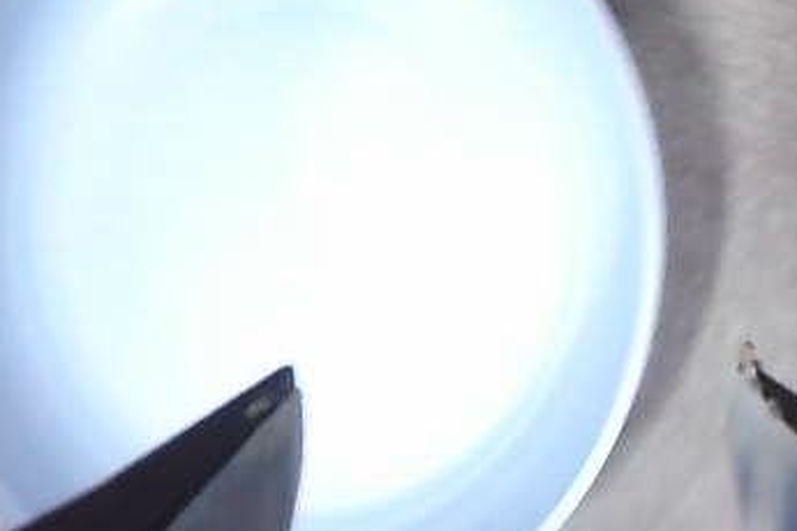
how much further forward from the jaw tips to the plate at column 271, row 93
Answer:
approximately 147 mm
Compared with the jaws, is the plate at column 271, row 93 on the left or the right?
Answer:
left
